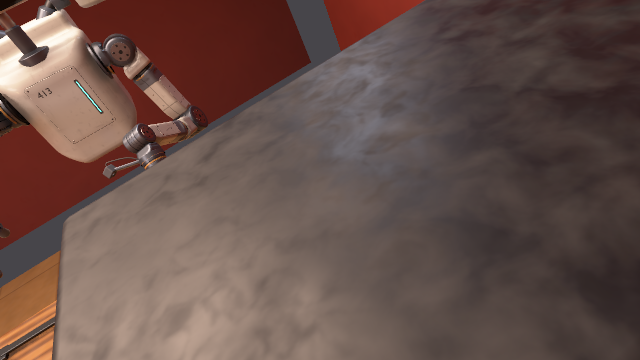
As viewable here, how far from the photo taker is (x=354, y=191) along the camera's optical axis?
31.1 cm

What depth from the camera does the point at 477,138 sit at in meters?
0.31

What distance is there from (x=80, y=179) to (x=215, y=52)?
1555 mm

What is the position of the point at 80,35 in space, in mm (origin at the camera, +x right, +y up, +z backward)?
(-643, 388, -1055)

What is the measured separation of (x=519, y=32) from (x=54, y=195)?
3728 mm

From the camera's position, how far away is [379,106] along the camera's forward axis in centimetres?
39.2

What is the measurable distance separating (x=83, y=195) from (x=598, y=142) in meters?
3.80

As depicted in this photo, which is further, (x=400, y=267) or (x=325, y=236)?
(x=325, y=236)

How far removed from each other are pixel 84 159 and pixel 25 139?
243.8 cm

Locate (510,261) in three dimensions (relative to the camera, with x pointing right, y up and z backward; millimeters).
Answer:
(107, -46, -221)

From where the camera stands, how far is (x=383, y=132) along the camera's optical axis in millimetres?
356

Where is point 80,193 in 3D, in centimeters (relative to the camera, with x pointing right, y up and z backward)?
(-203.1, -11.5, -333.4)

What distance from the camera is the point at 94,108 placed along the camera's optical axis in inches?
42.58

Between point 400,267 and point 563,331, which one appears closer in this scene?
point 563,331

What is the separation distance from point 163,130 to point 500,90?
904 mm

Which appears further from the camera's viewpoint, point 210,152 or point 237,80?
point 237,80

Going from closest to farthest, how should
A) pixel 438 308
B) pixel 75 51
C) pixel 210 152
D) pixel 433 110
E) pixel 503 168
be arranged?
pixel 438 308 < pixel 503 168 < pixel 433 110 < pixel 210 152 < pixel 75 51

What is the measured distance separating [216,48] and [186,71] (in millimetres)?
321

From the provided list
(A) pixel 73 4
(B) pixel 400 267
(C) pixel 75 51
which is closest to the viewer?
(B) pixel 400 267

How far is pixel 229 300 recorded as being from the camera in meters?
0.27

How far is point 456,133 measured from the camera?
1.046 feet

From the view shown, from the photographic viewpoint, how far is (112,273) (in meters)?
0.34

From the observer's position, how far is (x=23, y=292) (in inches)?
104.06
